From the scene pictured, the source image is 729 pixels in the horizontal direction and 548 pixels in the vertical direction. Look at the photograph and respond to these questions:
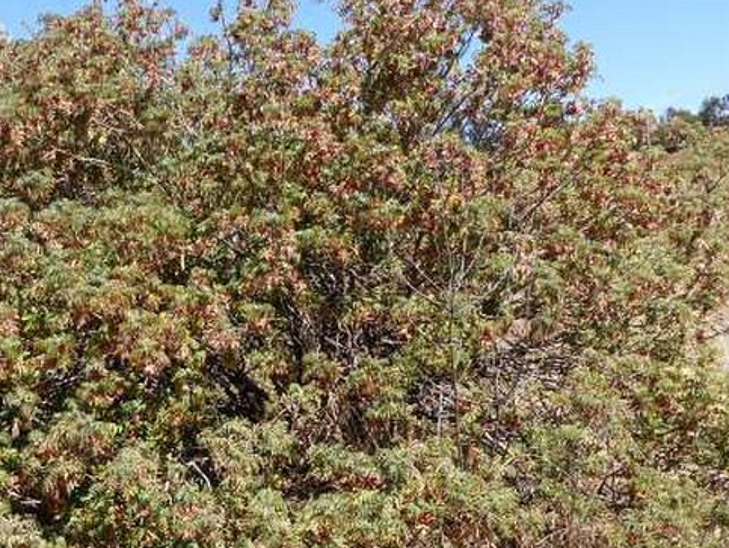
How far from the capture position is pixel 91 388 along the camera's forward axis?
5.42m

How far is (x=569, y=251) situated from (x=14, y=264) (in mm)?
4089

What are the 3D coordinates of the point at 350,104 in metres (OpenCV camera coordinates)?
(-0.12, -1.40, 7.11)

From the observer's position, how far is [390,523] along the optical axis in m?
5.18

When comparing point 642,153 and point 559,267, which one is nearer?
point 559,267

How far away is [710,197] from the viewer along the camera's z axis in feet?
25.8

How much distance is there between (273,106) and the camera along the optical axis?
21.8 feet

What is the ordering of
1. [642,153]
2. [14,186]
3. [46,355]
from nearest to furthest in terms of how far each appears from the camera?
[46,355]
[14,186]
[642,153]

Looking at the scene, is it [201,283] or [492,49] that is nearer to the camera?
[201,283]

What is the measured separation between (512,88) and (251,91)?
215 centimetres

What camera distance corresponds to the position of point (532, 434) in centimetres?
600

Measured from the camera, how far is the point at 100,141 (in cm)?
683

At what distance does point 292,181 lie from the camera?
664 centimetres

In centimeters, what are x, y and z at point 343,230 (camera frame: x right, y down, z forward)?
(-16, -33, 651)

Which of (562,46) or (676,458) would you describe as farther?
(562,46)

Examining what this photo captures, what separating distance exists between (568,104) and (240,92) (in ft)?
9.49

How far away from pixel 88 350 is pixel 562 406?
3.33 m

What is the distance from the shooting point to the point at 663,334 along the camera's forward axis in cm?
671

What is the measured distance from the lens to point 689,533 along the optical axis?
5.35 m

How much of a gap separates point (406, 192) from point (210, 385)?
2117 mm

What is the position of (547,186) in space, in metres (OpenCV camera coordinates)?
(1.50, -0.72, 7.16)

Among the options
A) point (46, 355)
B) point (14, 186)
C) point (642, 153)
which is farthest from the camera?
point (642, 153)

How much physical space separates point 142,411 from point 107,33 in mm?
3428
